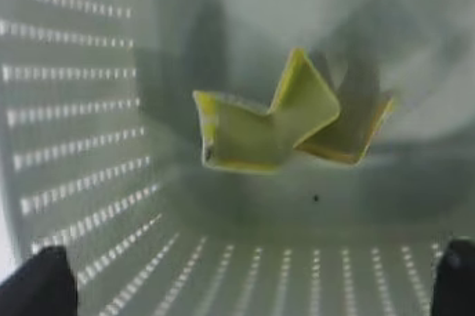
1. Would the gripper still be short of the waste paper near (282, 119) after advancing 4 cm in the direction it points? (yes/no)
Yes
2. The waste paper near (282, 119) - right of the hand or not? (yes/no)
Yes
